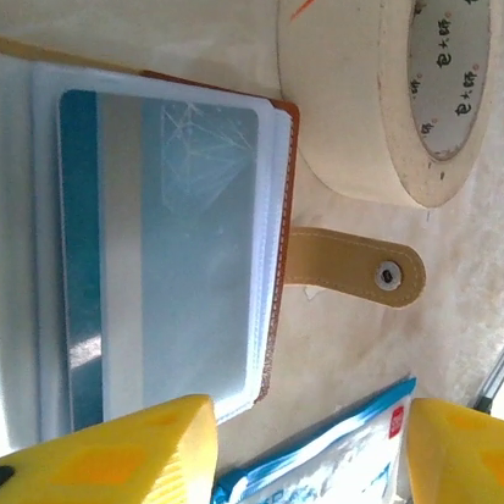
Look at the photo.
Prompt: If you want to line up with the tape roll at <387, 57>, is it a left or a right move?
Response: Right.

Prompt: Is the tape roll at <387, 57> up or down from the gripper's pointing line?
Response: Up.

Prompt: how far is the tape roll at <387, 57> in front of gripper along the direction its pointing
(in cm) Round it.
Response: 8 centimetres.

